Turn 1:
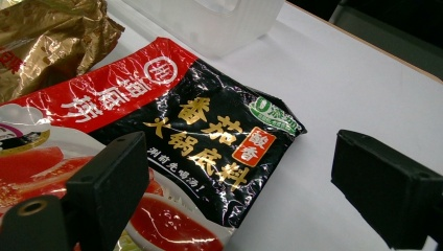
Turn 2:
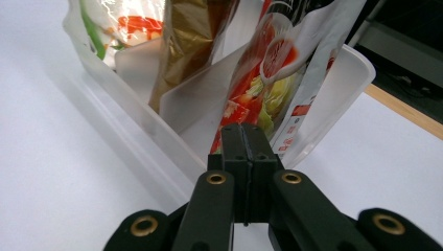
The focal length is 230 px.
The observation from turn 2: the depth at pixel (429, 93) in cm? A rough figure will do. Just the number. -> 162
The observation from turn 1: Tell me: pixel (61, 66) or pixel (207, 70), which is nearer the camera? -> pixel (61, 66)
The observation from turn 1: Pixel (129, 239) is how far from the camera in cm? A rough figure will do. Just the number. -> 10
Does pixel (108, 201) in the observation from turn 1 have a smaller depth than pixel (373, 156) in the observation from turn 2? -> Yes.
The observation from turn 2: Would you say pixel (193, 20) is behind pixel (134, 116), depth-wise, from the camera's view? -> No.
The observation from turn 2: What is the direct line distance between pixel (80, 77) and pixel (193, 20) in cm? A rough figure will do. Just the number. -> 16
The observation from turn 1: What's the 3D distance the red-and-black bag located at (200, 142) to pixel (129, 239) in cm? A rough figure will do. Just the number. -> 7
